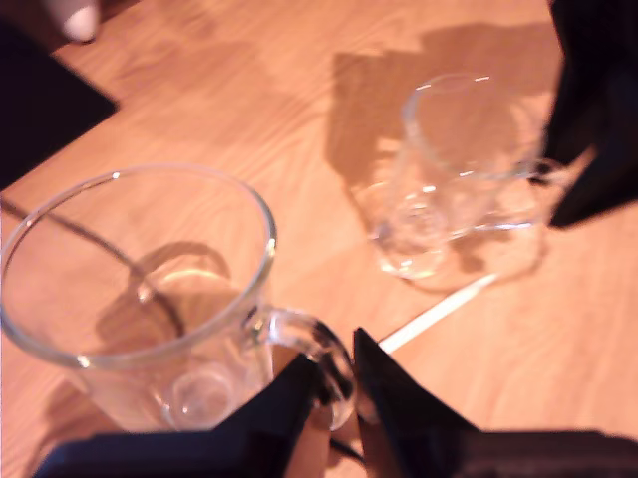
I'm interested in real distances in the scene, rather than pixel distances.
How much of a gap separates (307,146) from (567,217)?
193mm

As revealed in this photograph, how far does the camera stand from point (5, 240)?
27.9cm

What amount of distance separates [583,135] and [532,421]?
0.157m

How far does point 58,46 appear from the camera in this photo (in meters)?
0.359

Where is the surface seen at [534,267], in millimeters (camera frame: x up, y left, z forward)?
(-13, -137, 305)

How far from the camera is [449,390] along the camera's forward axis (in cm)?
25.9

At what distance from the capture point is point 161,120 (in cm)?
33.4

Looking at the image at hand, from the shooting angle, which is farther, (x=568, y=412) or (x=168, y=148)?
(x=168, y=148)

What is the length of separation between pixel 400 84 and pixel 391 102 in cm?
2.3

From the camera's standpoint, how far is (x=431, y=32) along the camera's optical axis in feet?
1.347

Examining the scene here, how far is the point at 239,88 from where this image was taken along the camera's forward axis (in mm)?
357

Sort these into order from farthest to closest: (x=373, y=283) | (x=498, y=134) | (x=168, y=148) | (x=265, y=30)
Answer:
(x=265, y=30) > (x=498, y=134) > (x=168, y=148) > (x=373, y=283)

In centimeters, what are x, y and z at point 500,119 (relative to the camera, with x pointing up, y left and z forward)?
(10.5, -13.8, 36.8)

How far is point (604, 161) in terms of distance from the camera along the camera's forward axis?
17.2 cm

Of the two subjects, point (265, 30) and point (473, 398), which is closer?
point (473, 398)

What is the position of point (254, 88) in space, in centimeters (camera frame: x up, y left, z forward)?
(12.7, 6.0, 35.8)

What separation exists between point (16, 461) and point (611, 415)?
321 millimetres

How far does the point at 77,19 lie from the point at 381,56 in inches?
9.49

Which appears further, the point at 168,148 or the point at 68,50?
the point at 68,50

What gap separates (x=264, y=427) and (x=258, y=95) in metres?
0.318

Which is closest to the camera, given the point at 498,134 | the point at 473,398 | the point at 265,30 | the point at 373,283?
the point at 473,398

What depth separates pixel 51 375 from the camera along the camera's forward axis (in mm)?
244

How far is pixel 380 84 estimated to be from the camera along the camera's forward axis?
373 millimetres
